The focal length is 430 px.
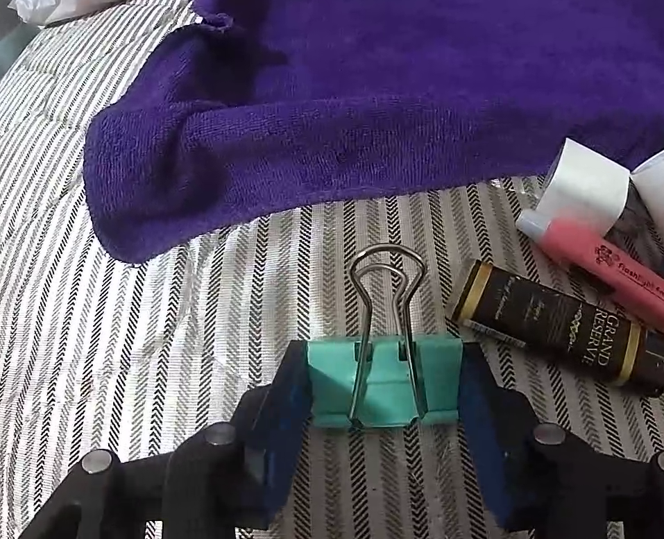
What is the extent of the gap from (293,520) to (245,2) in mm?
258

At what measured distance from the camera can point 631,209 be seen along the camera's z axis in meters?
0.145

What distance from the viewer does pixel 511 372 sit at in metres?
0.121

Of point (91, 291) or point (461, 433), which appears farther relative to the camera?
point (91, 291)

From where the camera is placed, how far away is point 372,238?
15.0cm

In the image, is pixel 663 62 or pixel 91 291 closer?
pixel 91 291

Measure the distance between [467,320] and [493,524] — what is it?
0.206 feet

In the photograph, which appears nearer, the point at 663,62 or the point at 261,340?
the point at 261,340

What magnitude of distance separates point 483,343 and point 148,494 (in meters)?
0.104

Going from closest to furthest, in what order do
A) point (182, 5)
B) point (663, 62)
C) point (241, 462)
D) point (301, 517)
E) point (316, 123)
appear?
1. point (241, 462)
2. point (301, 517)
3. point (316, 123)
4. point (663, 62)
5. point (182, 5)

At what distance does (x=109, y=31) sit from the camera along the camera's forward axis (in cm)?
26.8

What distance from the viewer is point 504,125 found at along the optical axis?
134 millimetres

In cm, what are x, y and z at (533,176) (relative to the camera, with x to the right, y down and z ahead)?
(8.2, -3.8, 15.8)

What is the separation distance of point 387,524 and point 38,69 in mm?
377

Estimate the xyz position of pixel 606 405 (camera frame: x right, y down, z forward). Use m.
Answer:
(0.086, 0.045, 0.111)

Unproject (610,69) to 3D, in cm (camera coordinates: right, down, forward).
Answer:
(16.1, -11.7, 19.0)

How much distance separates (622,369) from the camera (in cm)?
10.7

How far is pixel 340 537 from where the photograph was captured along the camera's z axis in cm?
10.2

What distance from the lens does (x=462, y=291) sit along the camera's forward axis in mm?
137

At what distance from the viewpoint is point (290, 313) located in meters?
0.138

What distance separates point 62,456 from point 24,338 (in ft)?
0.177

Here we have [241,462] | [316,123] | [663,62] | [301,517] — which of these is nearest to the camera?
[241,462]

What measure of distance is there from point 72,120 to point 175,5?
139mm
